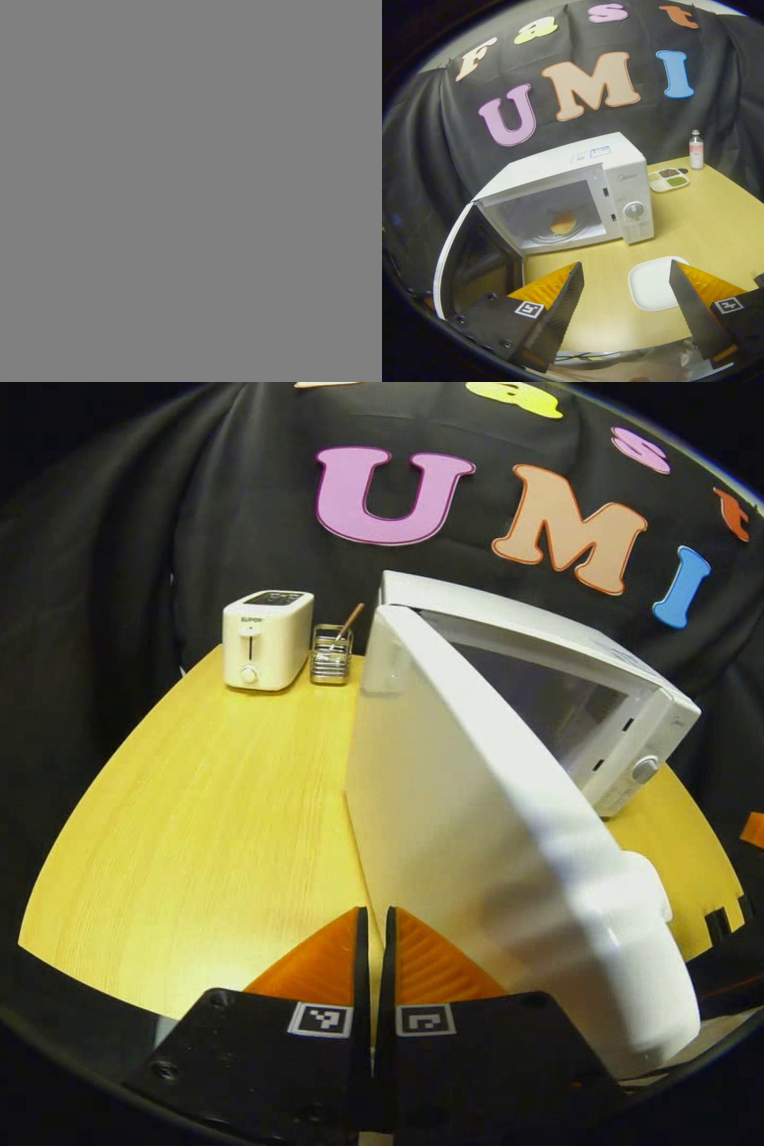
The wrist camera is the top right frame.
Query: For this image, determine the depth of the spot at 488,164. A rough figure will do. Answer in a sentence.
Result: The spot at 488,164 appears at a camera distance of 81 centimetres.
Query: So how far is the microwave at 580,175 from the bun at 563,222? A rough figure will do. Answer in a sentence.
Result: Between the microwave at 580,175 and the bun at 563,222, the distance is 23 centimetres.
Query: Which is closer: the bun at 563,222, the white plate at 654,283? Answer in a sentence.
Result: Measured from the camera, the closer of the bun at 563,222 and the white plate at 654,283 is the white plate.
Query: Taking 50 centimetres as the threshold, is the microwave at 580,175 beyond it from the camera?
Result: no
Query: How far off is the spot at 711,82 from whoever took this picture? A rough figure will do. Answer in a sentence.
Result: The depth of the spot at 711,82 is 44 centimetres.
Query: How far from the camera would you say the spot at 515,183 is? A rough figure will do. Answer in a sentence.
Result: Measured from the camera, the spot at 515,183 is 40 centimetres away.
